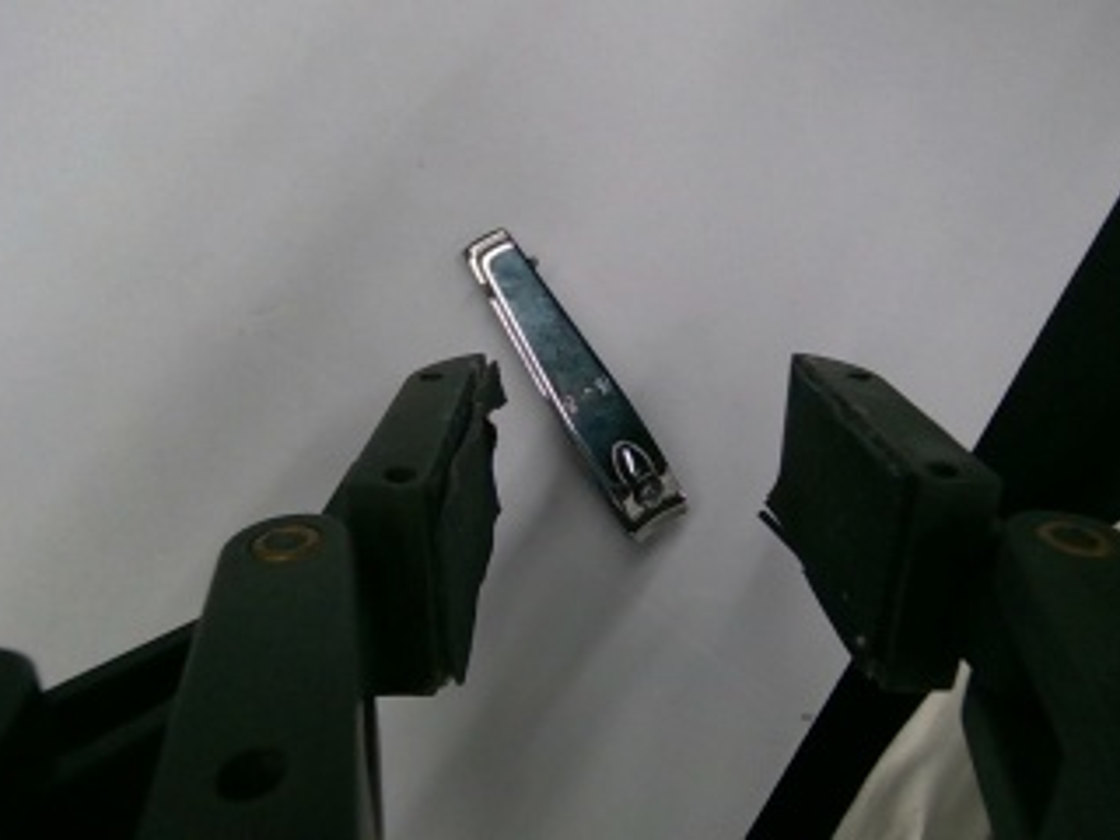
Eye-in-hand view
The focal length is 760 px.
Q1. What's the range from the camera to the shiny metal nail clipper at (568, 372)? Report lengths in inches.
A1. About 5.0 inches.

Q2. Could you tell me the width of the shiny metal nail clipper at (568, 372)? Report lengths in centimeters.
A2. About 1.1 centimeters.

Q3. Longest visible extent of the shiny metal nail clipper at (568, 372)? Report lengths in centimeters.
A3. About 5.8 centimeters.

